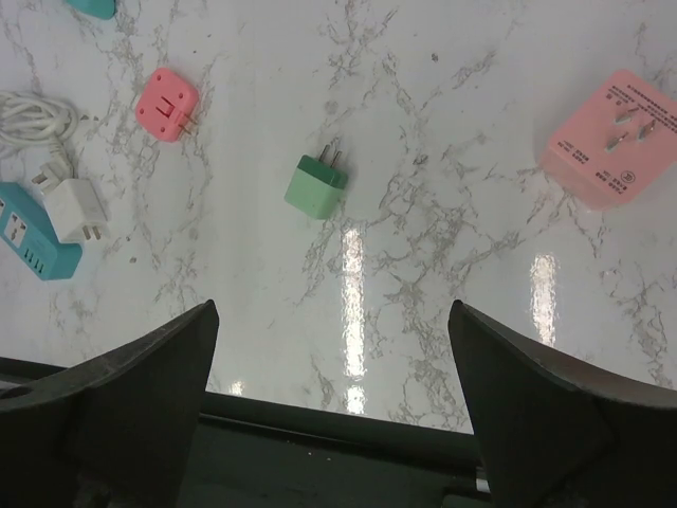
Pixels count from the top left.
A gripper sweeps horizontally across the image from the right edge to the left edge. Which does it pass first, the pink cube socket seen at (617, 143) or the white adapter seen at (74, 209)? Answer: The pink cube socket
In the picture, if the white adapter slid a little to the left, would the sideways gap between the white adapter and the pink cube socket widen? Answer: Yes
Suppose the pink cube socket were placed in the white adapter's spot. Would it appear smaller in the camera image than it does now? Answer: Yes
